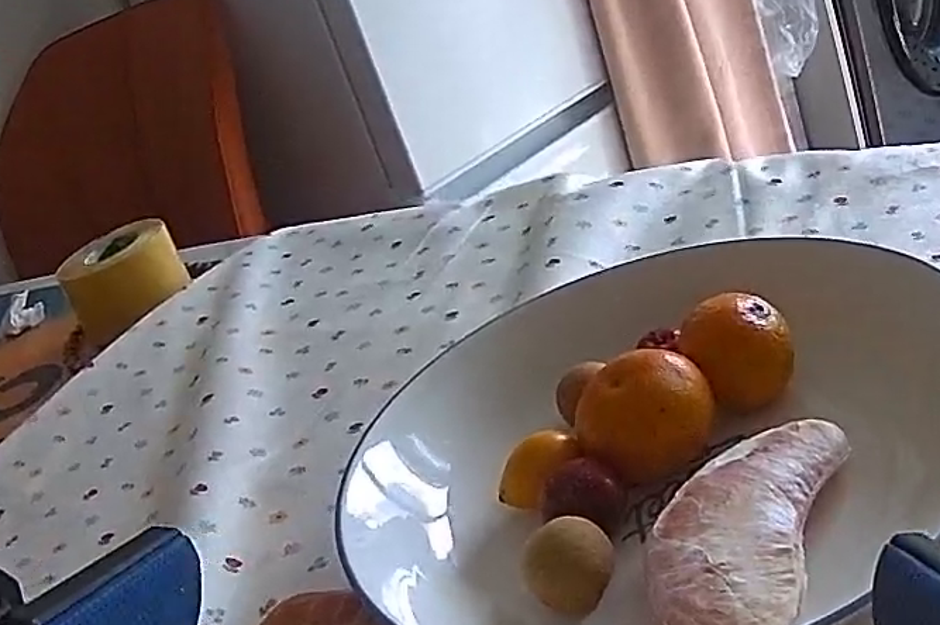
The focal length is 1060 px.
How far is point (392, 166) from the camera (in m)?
1.118
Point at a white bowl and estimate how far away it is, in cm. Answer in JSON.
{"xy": [904, 356], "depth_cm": 31.1}
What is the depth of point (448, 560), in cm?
30.9
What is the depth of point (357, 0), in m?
1.045
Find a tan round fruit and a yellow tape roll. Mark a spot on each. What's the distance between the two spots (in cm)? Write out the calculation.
Tan round fruit: pixel (567, 560), depth ≈ 27.5 cm
Yellow tape roll: pixel (113, 280), depth ≈ 60.1 cm
Difference across the image ≈ 27.2 cm
Depth difference = 60.1 − 27.5 = 32.6 cm
Distance = √(difference across the image² + depth difference²) = √(27.2² + 32.6²) = 42.5 cm
